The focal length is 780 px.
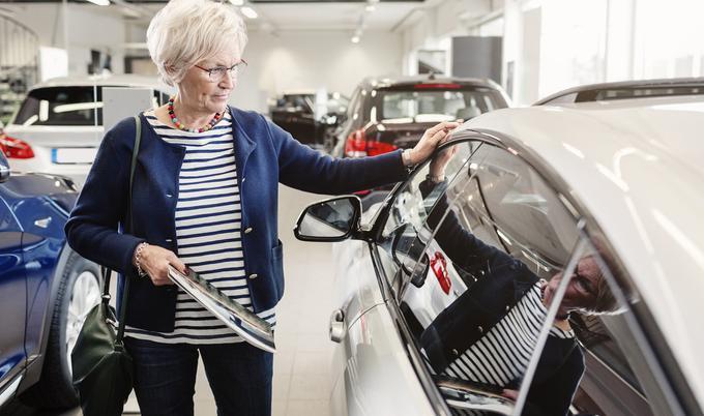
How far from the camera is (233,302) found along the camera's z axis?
166 cm

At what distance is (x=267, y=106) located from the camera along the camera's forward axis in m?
21.8

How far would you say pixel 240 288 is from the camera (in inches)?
67.8

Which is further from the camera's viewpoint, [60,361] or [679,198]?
[60,361]

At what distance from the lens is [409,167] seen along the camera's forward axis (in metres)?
1.99

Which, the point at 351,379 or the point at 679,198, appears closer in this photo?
the point at 679,198

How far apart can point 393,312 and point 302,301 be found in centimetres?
344

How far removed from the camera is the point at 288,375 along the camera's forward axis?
3.69m

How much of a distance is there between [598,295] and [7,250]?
82.4 inches

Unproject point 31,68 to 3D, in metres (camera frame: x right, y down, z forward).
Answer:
(-6.70, -2.91, 16.28)

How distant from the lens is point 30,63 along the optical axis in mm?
17844

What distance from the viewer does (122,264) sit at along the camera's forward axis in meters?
1.65

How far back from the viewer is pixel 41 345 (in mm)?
2721

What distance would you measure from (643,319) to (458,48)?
449 inches

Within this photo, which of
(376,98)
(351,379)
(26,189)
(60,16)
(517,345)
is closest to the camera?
(517,345)

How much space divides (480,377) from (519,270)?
0.16m

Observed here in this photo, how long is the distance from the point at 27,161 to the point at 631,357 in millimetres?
6167

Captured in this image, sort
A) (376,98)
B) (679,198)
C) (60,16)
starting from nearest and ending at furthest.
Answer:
(679,198)
(376,98)
(60,16)

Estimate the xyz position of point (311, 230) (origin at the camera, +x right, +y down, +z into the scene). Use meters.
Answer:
(-0.11, 0.06, 2.14)

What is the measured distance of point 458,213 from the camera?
1476mm

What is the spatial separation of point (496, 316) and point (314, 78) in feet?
88.3

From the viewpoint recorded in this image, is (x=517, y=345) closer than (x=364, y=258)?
Yes

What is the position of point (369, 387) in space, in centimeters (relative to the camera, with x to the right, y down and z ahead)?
(3, 31, 136)
